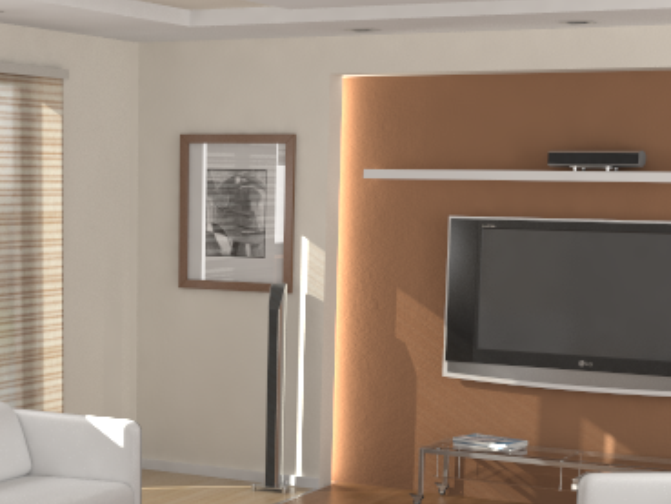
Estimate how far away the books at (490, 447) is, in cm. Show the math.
Opposite edges: (454, 445), (527, 447)
Actual size ≈ 39.7 cm
Size in the image = √((527 - 454)² + (447 - 445)²) = 73 px
Focal length ≈ 1610 px
Depth = focal length · actual size / size in the image = 1610 · 39.7 / 73 = 875.6 cm
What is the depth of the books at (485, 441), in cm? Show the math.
Opposite edges: (453, 439), (527, 447)
Actual size ≈ 40.4 cm
Size in the image = √((527 - 453)² + (447 - 439)²) = 74 px
Depth = focal length · actual size / size in the image = 1610 · 40.4 / 74 = 879.0 cm
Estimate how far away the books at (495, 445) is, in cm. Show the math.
Opposite edges: (453, 444), (528, 447)
Actual size ≈ 40.2 cm
Size in the image = √((528 - 453)² + (447 - 444)²) = 75 px
Depth = focal length · actual size / size in the image = 1610 · 40.2 / 75 = 863.0 cm
